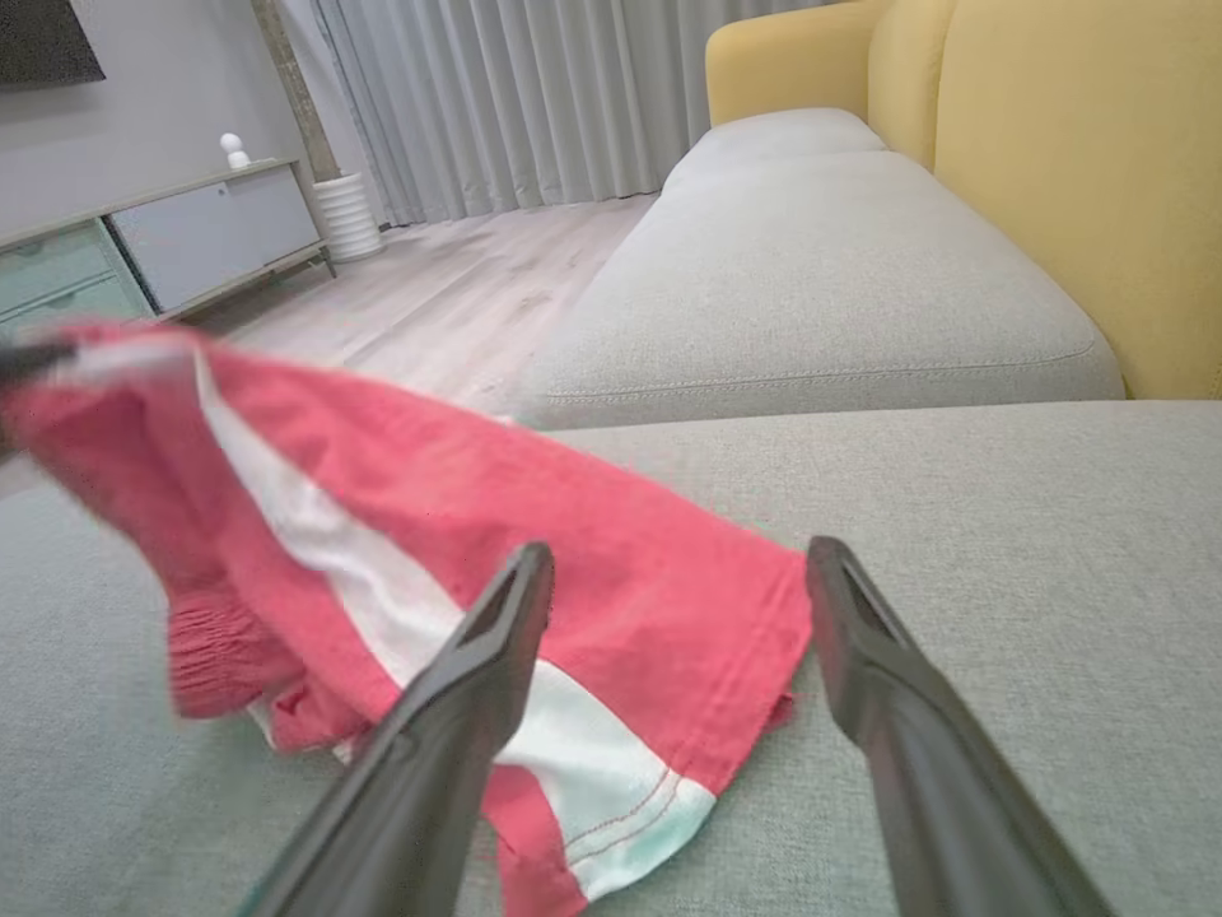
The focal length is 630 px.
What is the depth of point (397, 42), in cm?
308.3
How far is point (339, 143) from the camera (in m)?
3.122
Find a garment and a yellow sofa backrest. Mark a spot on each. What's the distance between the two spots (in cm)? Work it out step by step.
Garment: at (427, 511), depth: about 21.6 cm
Yellow sofa backrest: at (1190, 192), depth: about 45.3 cm
Gap in the image plane: about 53.0 cm
Depth gap = 45.3 - 21.6 = 23.7 cm
Straight-line distance = sqrt(gap in the image plane^2 + depth gap^2) = sqrt(53.0^2 + 23.7^2) = 58.1 cm
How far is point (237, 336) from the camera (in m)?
2.186
